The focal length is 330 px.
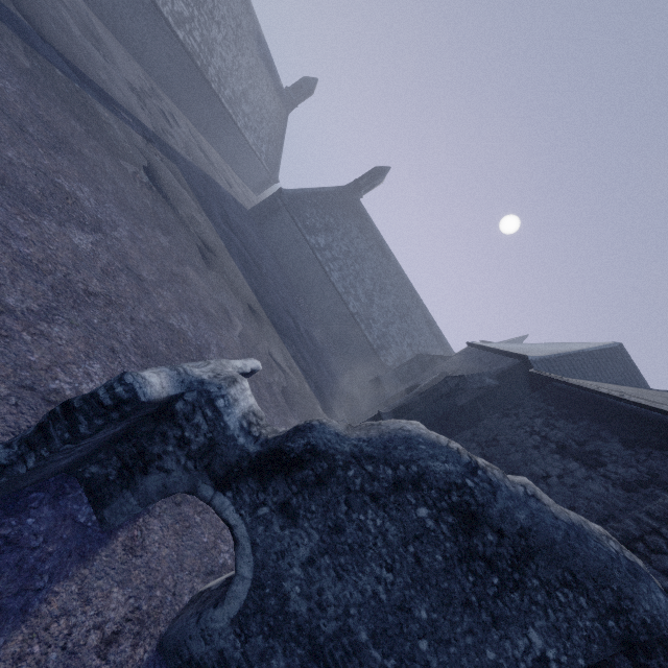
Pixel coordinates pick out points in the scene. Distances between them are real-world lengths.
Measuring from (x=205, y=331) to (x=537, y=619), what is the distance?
7.97 meters

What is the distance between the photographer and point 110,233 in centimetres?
709

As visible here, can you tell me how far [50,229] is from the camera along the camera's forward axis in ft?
18.2

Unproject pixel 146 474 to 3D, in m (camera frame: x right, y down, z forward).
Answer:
(-2.04, 1.53, 3.64)

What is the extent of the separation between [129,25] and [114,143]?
599 inches

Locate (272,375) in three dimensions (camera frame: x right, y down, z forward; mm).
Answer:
(-2051, 1385, 11219)

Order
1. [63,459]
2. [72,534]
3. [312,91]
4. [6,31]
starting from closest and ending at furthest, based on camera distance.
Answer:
[63,459], [72,534], [6,31], [312,91]

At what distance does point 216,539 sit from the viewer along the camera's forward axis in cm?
506

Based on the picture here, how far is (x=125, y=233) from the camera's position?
7.67 meters

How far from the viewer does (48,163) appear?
6496 millimetres

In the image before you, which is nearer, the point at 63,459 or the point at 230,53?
the point at 63,459

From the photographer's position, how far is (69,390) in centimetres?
423

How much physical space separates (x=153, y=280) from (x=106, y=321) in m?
2.38

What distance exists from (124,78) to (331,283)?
16.9 metres

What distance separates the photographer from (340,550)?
3303 mm

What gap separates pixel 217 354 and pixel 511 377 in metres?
9.82

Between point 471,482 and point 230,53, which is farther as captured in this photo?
point 230,53

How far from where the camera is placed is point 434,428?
39.7 feet

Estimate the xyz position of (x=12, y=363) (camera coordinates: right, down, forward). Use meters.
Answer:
(-3.65, 0.34, 3.79)

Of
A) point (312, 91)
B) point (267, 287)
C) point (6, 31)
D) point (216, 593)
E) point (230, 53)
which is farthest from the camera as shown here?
point (312, 91)

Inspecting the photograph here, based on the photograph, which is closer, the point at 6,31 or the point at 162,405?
the point at 162,405

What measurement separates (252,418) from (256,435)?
0.25 meters

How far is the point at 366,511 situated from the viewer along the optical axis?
10.8 feet
